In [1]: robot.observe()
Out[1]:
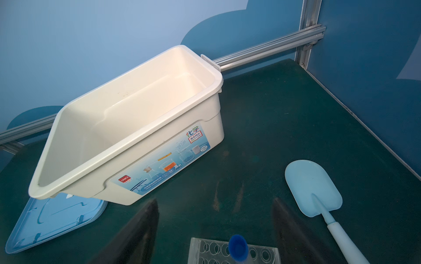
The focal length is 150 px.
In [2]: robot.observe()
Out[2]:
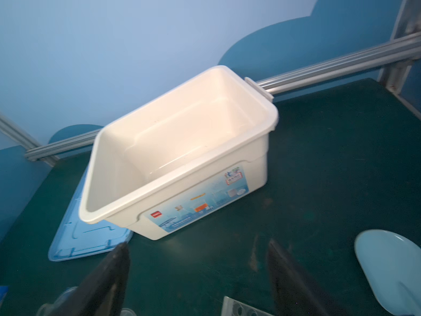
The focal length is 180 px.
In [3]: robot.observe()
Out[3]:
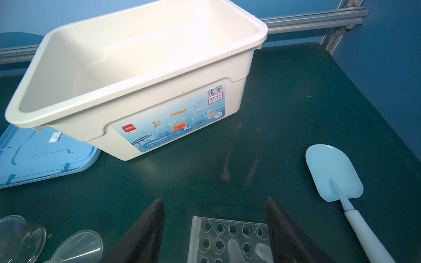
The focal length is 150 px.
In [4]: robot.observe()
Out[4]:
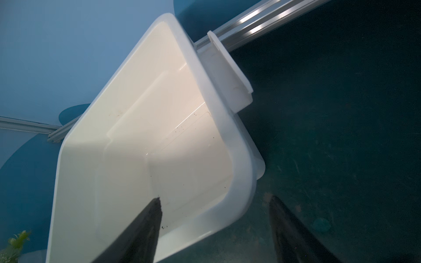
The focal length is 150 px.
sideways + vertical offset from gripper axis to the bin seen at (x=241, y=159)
Right 0.8 inches, up 1.0 inches

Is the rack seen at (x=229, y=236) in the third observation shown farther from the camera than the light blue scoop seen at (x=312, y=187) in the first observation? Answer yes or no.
No

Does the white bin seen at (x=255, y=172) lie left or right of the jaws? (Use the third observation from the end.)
Right

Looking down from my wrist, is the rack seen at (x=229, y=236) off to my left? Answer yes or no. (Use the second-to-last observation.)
No

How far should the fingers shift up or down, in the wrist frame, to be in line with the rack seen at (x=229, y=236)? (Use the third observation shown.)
Down 6.1 inches

